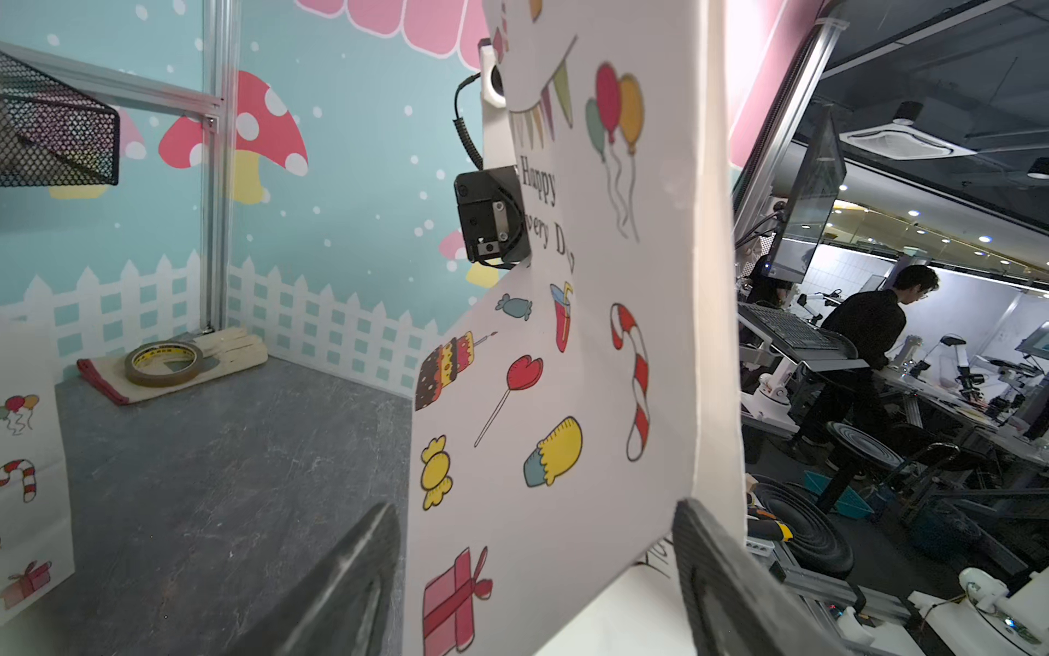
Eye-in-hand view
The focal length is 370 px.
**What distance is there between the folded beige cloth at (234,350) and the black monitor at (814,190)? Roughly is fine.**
Roughly 42 inches

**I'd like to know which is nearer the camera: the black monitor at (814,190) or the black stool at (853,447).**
The black monitor

